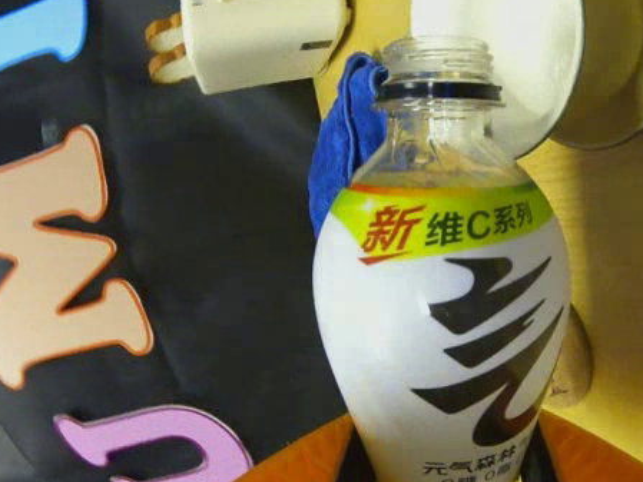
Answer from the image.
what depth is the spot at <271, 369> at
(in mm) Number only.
703
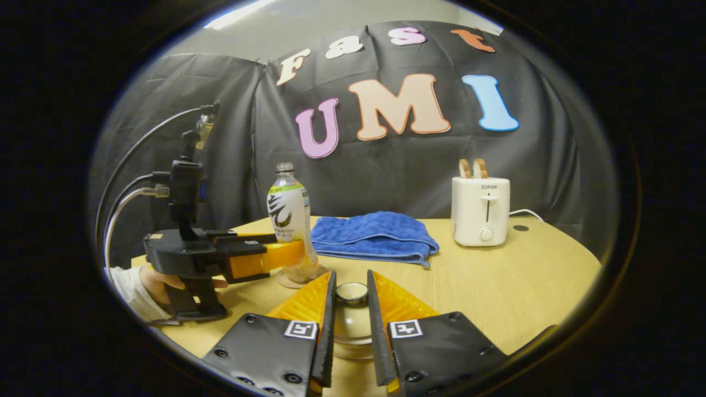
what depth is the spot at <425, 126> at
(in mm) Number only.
571
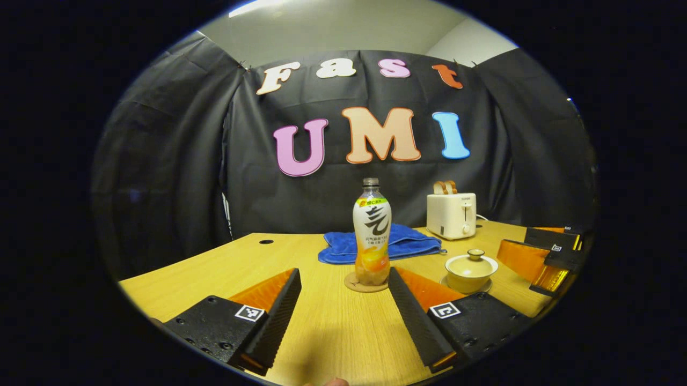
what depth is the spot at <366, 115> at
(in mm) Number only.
754
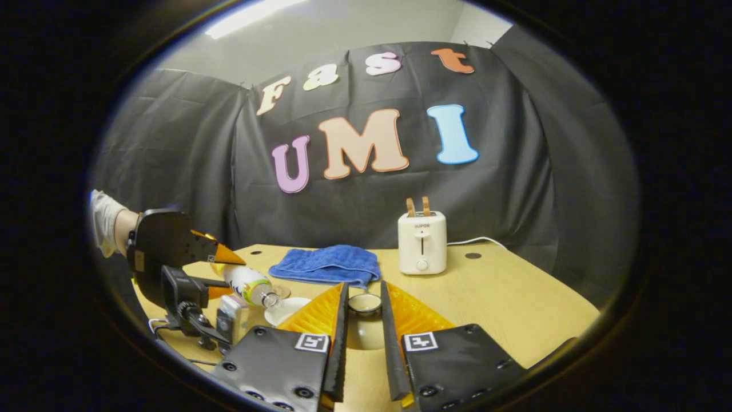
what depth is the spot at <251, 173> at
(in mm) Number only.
937
